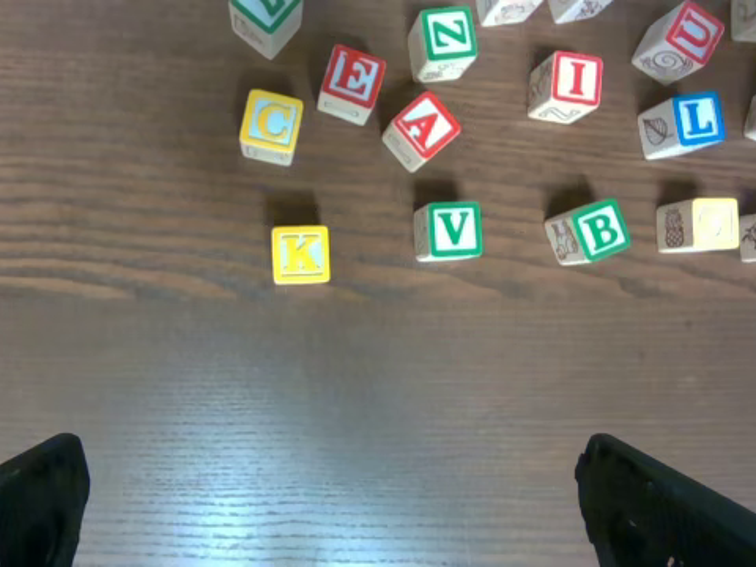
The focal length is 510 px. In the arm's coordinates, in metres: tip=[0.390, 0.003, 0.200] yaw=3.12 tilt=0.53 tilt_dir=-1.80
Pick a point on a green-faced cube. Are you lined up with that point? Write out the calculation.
Green-faced cube: pixel (448, 221)
Spot straight below the gripper: (283, 360)
Error right in the picture ≈ 0.088 m
Error up in the picture ≈ 0.080 m
Picture right, in the arm's axes = (cos(yaw), sin(yaw)) = (cos(3.12), sin(3.12)) = (-1.000, 0.022)
Picture up, in the arm's axes = (-sin(yaw), cos(yaw)) = (-0.022, -1.000)
Move = error right × picture right + error up × picture up = 0.088 × (-1.000, 0.022) + 0.080 × (-0.022, -1.000) = (-0.090, -0.078) m
Goal = tip + move = (0.390, 0.003) + (-0.090, -0.078) = (0.300, -0.075) m
Length of the move = √((-0.090)² + (-0.078)²) = 0.119 m
Lined up (within 0.02 m)? 0.119 ≥ 0.02, so no
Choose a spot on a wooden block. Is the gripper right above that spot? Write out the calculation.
Wooden block: pixel (273, 115)
Spot straight below the gripper: (283, 360)
Error right in the picture ≈ -0.009 m
Error up in the picture ≈ 0.134 m
Picture right, in the arm's axes = (cos(yaw), sin(yaw)) = (cos(3.12), sin(3.12)) = (-1.000, 0.022)
Picture up, in the arm's axes = (-sin(yaw), cos(yaw)) = (-0.022, -1.000)
Move = error right × picture right + error up × picture up = -0.009 × (-1.000, 0.022) + 0.134 × (-0.022, -1.000) = (0.006, -0.134) m
Goal = tip + move = (0.390, 0.003) + (0.006, -0.134) = (0.396, -0.131) m
Length of the move = √(0.006² + (-0.134)²) = 0.134 m
Lined up (within 0.02 m)? 0.134 ≥ 0.02, so no
